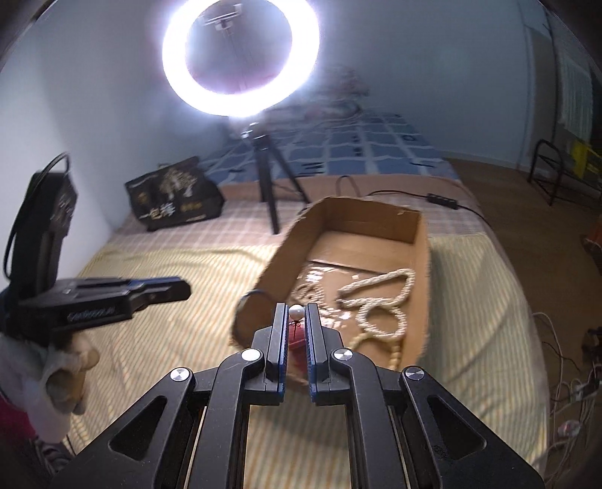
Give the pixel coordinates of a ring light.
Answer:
[240,56]

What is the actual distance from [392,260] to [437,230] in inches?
4.80

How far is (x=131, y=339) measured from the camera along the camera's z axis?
0.28 meters

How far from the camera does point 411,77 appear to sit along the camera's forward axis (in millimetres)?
1037

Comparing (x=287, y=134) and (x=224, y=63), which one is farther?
(x=287, y=134)

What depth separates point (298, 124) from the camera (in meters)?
1.00

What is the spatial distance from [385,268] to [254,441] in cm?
26.7

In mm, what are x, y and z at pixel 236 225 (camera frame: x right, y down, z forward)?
(-120, -49, 454)

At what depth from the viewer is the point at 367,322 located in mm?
240

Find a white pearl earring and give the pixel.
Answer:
[296,312]

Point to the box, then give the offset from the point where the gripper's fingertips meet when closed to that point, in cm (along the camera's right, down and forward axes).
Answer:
(421, 241), offset (16.2, -4.8, 14.2)

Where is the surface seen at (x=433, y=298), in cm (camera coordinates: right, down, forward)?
(17.4, 6.1, 25.3)

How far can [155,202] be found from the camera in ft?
1.53

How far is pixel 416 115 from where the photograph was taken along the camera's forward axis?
121.0cm

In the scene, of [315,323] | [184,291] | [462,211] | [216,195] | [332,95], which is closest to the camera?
[315,323]

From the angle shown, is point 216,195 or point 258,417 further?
point 216,195

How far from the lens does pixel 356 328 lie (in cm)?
24.5

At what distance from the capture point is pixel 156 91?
623 millimetres

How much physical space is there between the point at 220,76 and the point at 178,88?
0.258 feet
